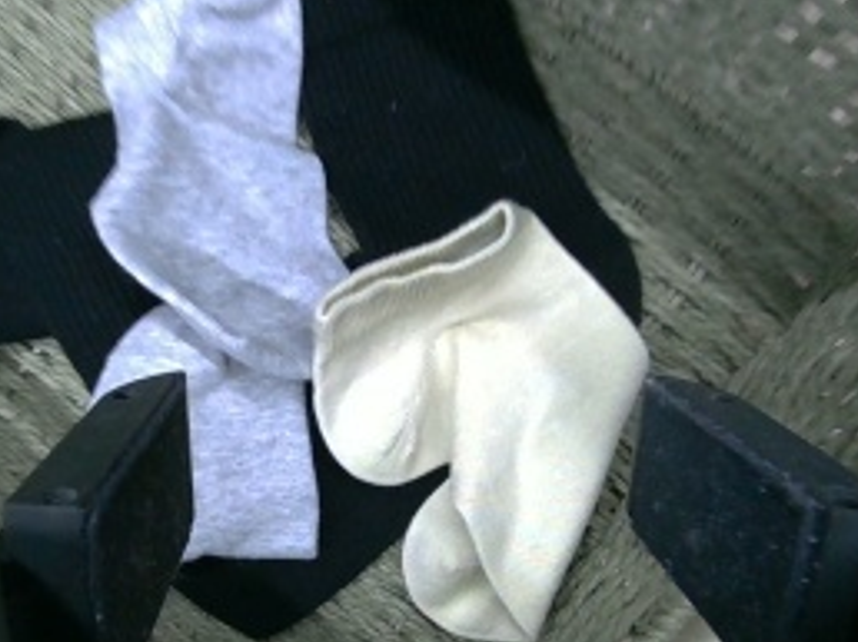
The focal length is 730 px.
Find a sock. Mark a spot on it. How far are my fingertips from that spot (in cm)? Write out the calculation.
Where the fingertips would meet: pixel (405, 421), depth: about 11.2 cm
Sock: pixel (480, 350), depth: about 21.8 cm
Forward = object depth - fingertip depth = 21.8 - 11.2 = 10.6 cm
Right of the fingertips: about 3.1 cm
Down from the fingertips: about -1.5 cm
Total distance = sqrt(forward^2 + right^2 + down^2) = sqrt(10.6^2 + 3.1^2 + (-1.5)^2) = 11.1 cm
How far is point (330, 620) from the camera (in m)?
0.244
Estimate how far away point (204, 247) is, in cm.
21.3
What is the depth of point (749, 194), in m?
0.224
